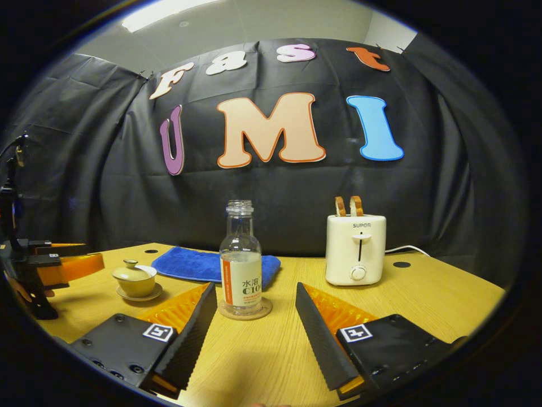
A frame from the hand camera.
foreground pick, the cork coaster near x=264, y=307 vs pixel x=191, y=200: The cork coaster near x=264, y=307
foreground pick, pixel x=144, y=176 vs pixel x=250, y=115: Pixel x=250, y=115
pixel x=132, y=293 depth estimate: 19 cm
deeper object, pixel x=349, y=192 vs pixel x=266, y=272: Pixel x=349, y=192
